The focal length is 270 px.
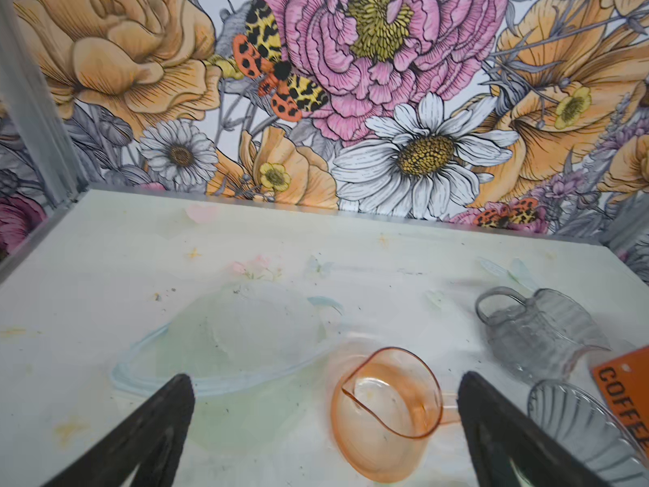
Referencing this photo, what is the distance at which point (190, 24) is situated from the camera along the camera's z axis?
0.370m

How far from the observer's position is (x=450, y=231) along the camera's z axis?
1.909 feet

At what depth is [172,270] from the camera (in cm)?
39.6

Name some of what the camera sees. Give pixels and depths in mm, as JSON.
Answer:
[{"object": "orange pitcher", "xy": [386, 405], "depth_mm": 323}]

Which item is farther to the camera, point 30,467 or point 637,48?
point 637,48

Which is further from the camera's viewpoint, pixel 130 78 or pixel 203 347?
pixel 130 78

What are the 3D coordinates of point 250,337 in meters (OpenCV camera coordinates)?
(-0.093, 0.110, 0.350)

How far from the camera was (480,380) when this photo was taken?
8.8 cm

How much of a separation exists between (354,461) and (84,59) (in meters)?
0.600

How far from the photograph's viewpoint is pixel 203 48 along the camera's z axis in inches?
15.33

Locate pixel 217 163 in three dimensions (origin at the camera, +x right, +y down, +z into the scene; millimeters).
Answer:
(-199, -140, 509)

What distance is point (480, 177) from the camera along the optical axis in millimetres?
554

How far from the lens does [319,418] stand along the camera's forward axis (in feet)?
0.991

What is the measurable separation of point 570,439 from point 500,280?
0.259 meters

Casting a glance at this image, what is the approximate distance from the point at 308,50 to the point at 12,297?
0.482 metres

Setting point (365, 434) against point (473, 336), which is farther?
point (473, 336)

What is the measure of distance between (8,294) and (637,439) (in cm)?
77.9

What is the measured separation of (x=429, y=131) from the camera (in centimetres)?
48.4
